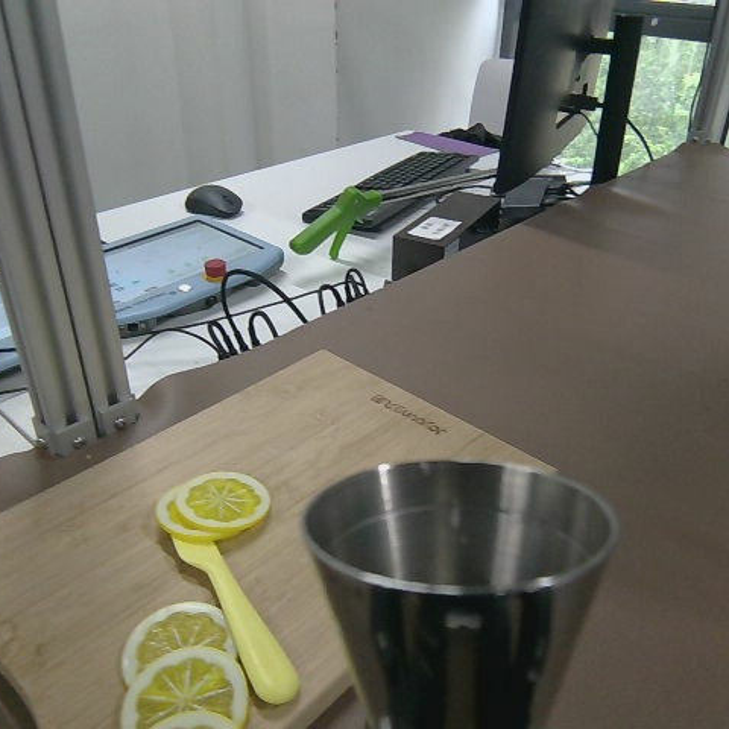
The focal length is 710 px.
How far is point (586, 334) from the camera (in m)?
0.69
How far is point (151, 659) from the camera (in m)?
0.35
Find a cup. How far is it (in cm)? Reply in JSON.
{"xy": [467, 638], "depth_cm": 17.3}
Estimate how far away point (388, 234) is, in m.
1.16
